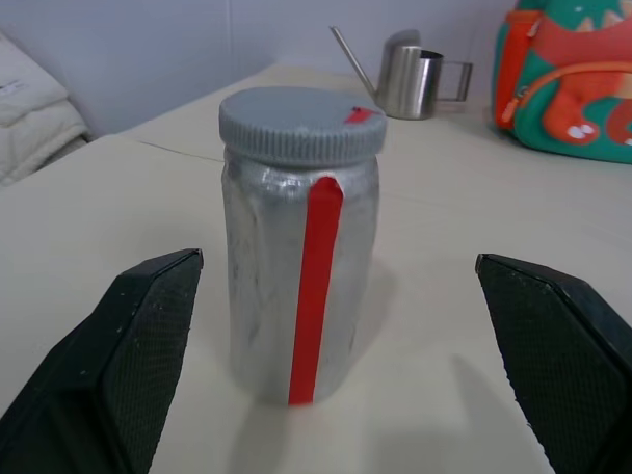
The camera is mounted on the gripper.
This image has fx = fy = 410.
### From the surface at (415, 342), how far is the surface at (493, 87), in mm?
387 millimeters

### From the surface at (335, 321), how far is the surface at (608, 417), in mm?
82 millimeters

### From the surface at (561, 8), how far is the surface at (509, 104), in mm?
93 millimeters

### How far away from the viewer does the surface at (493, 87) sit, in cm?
45.7 centimeters

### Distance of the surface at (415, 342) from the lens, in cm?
17.3 centimeters

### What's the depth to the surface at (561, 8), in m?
0.379 meters

